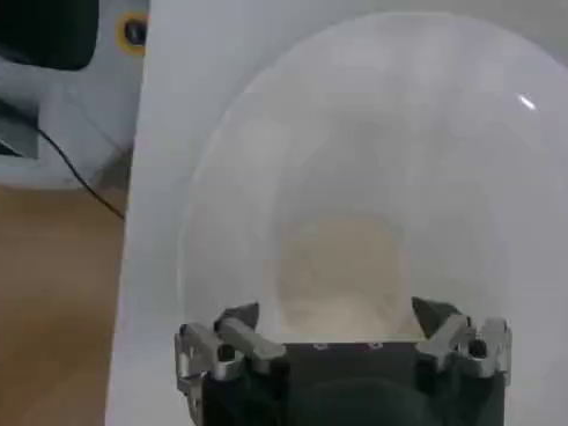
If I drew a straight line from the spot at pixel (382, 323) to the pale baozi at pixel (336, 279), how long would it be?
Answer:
4.5cm
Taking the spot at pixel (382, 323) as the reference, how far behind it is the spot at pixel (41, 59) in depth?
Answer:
48.7cm
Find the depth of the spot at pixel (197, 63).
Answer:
25.9cm
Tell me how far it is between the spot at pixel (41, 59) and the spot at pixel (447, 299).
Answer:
80.8cm
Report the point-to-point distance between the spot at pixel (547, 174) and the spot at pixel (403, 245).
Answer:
11.7cm
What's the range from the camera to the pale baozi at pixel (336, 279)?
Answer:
25.3cm
